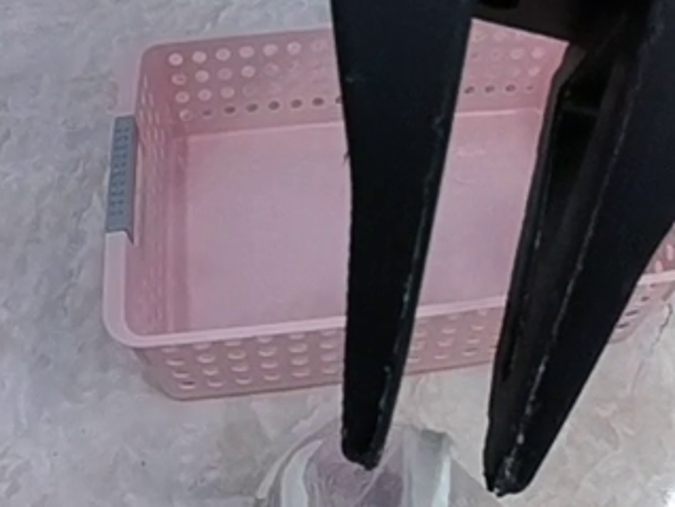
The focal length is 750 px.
Operator: Check: the point at (x=45, y=211) nearer than 90 centimeters to camera? (yes/no)
Robot: Yes
Operator: The point at (x=196, y=85) and the point at (x=130, y=255): distance?
Robot: 15.5 centimeters
Operator: I need the actual distance from the point at (x=268, y=68) to the point at (x=270, y=73), not the on-screen one.
Robot: 0.4 centimeters
